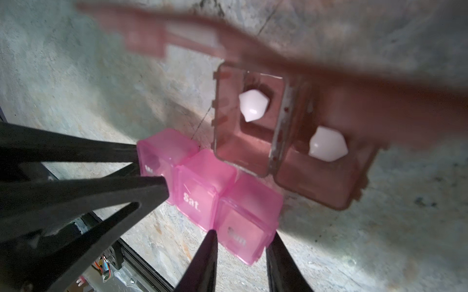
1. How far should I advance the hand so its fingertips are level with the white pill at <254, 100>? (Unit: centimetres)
About 1.2 cm
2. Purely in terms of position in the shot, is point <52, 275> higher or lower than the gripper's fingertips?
Lower
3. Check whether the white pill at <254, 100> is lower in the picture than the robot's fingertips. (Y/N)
N
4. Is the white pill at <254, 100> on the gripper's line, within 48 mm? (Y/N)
N
